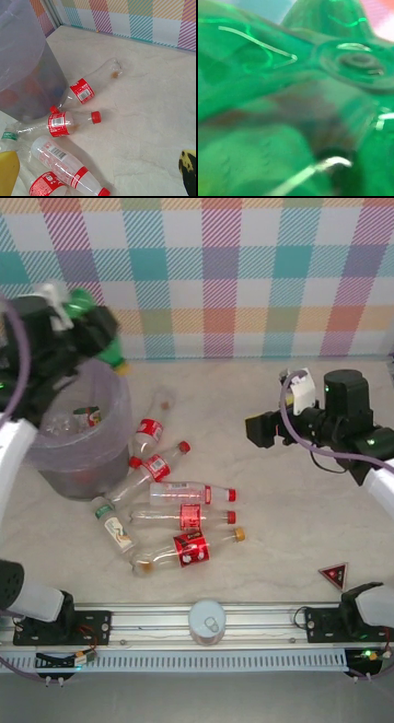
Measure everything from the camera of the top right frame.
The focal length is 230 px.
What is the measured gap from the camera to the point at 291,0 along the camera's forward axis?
41.3 centimetres

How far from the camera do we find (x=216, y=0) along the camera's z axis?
1.300ft

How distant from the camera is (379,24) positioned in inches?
18.57

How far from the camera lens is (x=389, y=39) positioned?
507 mm

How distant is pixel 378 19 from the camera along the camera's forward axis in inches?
18.18

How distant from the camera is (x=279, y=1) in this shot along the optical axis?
41.0 centimetres

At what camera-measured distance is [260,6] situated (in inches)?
16.35
